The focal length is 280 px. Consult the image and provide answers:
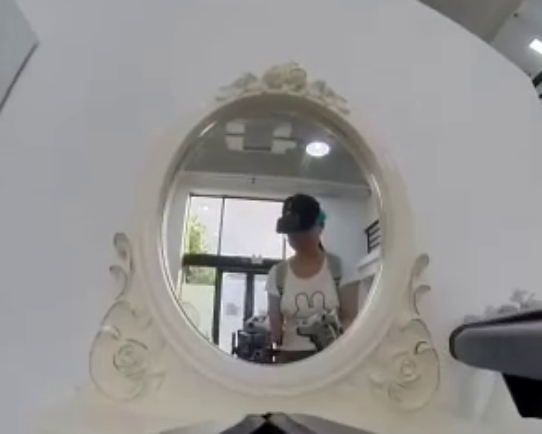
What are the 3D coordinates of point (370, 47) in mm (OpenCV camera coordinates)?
(292, -515, 777)

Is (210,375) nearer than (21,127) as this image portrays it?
Yes

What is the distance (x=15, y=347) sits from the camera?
41.6 centimetres

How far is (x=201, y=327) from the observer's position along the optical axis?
1.597 ft

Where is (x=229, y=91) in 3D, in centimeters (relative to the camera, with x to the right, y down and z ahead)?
(-9.3, -29.0, 62.9)

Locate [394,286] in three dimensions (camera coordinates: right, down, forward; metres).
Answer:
(0.239, 0.128, 0.501)

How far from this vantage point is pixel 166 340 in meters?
0.43

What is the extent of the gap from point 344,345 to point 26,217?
0.74m

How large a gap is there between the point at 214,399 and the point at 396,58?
992 mm

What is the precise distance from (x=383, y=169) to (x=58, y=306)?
2.408 ft

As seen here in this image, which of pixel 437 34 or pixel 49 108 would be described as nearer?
pixel 49 108

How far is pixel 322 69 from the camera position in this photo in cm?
71.1

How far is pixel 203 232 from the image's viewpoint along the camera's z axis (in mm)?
570

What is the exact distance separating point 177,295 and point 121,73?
24.39 inches

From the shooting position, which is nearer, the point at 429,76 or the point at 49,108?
the point at 49,108

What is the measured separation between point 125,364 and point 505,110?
1263 mm

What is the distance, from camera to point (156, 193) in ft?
1.74

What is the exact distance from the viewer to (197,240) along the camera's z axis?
1.843 feet

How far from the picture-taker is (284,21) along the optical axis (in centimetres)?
79.2

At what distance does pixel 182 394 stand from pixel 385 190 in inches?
22.46

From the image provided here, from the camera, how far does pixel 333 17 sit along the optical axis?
2.707ft

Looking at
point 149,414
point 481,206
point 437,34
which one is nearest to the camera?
point 149,414

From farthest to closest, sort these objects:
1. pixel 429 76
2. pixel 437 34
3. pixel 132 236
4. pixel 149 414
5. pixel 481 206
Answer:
pixel 437 34
pixel 429 76
pixel 481 206
pixel 132 236
pixel 149 414
